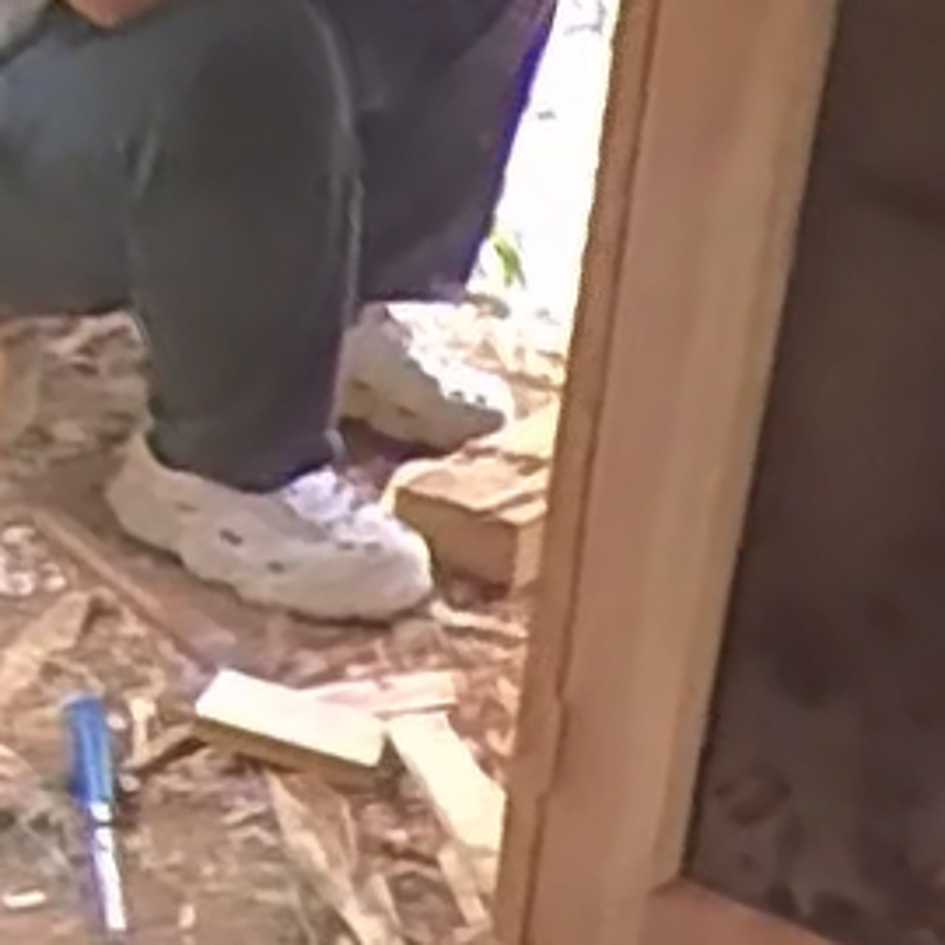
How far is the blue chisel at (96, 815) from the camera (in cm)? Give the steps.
Edge pixels: (85, 695), (111, 934)
Physical span ≈ 15.0 cm
Apparent span = √((111 − 85)² + (934 − 695)²) = 240 px
Focal length ≈ 2270 px
Distance = focal length × physical span ÷ apparent span = 2270 × 15.0 ÷ 240 = 141.9 cm
